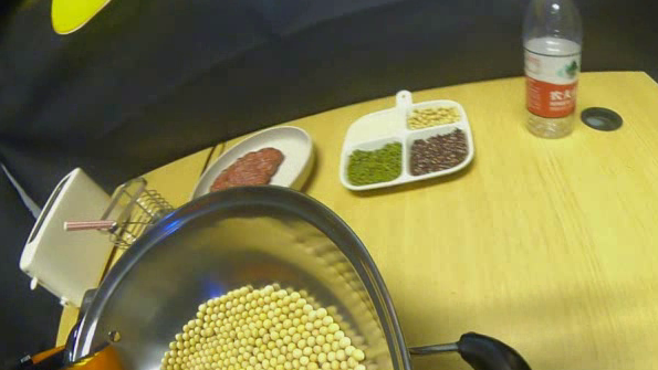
Of point <272, 252> and point <413, 304>, the shallower in depth is point <272, 252>.
From where the picture was taken, point <302, 201> is about 18.3 cm away.
Of the two, point <336, 178> and point <583, 175>, the farther is point <336, 178>.
Measured point to point, point <413, 304> and point <529, 97> are 27.7 cm apart.
The 3D distance between point <472, 239> and point <583, 175> comes to 14.3 cm.
